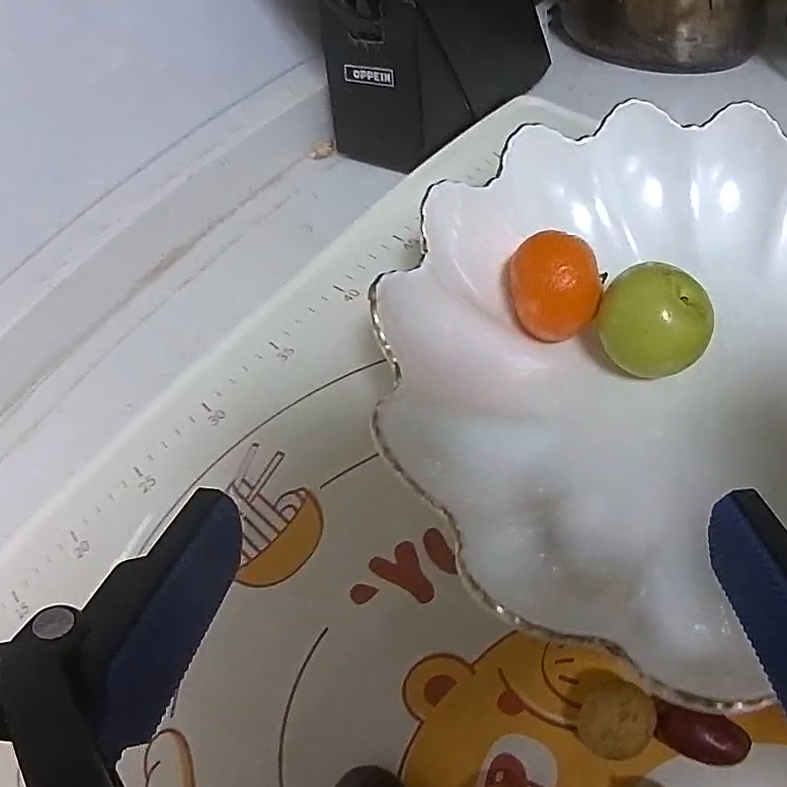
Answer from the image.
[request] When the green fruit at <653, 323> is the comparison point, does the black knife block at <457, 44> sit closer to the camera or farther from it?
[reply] Farther
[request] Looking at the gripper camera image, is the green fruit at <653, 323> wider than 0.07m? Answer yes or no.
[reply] No
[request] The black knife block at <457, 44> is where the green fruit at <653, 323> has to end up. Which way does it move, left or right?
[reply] Left
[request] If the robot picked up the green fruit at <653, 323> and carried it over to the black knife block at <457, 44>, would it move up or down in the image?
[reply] Up
